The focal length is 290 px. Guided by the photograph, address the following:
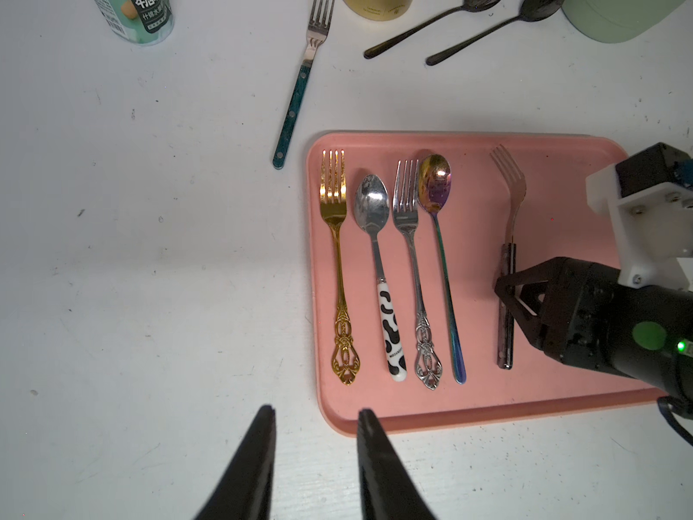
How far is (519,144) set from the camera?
35.3cm

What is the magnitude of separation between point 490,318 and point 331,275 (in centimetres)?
16.6

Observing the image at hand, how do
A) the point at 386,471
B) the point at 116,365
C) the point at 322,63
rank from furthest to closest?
the point at 322,63 > the point at 116,365 > the point at 386,471

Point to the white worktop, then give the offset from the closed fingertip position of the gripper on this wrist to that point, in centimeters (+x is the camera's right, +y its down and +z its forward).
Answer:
(89,270), offset (-22.1, -4.0, 14.4)

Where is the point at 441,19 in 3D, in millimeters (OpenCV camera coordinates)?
(117, -281, 371)

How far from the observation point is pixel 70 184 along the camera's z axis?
24.9cm

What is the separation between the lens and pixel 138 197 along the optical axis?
0.259 meters

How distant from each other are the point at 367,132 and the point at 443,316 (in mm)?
195

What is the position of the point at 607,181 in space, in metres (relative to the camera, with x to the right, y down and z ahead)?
(0.178, -0.051, 0.217)

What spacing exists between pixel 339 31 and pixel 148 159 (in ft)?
0.838

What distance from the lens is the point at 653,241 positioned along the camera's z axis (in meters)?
0.197

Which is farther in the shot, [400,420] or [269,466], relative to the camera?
[400,420]

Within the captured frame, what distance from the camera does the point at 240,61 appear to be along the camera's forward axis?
0.307m

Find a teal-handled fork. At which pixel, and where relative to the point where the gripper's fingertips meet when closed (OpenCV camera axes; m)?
(296, 98), offset (-0.045, -0.210, 0.208)

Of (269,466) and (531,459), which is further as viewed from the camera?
(531,459)

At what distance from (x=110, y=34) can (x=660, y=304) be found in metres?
0.506

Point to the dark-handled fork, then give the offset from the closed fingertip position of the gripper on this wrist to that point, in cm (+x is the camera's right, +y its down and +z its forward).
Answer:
(516, 193), offset (19.6, -11.9, 24.6)

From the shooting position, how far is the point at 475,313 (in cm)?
30.5

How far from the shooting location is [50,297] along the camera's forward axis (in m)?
0.230

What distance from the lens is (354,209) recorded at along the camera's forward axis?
0.293 metres
